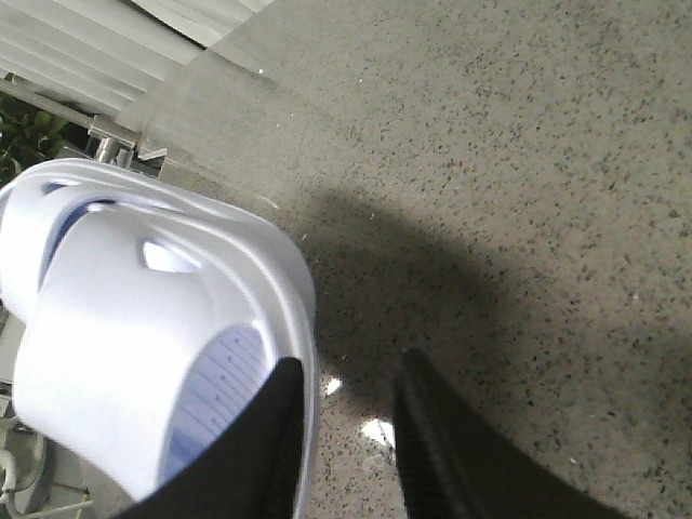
1. which one is more distant the point at 337,29 or the point at 636,134
point at 337,29
2. Let me know the depth of the point at 131,404. Answer in centimeters. A rough figure will do.
17
3. Any idea how far the point at 131,404 is from the point at 337,29 (centimeters)? A rough figure will do.
40
4. Camera-to-point at 367,347 range (centimeters)? A rough figure will do.
30
5. does the point at 655,184 exceed 10cm in distance from the camera
Write 1 for yes and 0 for no.
1
6. Depth to the point at 586,381, please. Answer in centimeters. A rough figure will do.
19
